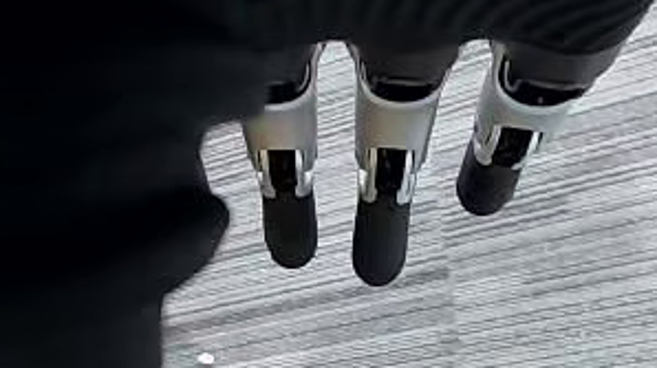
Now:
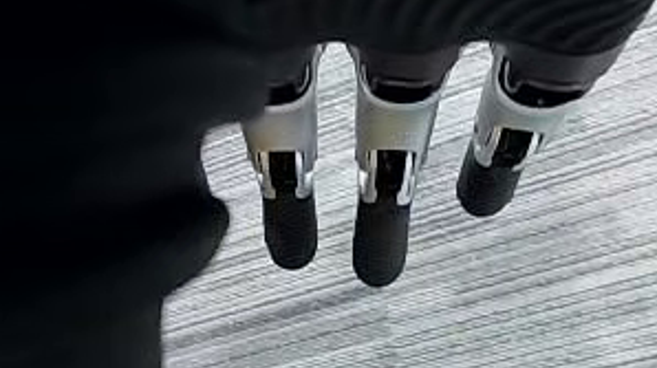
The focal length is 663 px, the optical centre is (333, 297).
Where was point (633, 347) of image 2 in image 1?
out of view
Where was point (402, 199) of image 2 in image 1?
on the gripper
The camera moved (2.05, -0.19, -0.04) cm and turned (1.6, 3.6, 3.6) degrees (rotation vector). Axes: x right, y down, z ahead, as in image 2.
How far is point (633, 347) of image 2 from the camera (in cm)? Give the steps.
Match in image 1: out of view, so can't triangulate
Depth by eye ≈ 51.6 cm
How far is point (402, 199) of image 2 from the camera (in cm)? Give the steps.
Match in image 1: it moves with the camera, so can't triangulate
Depth by eye ≈ 17.7 cm
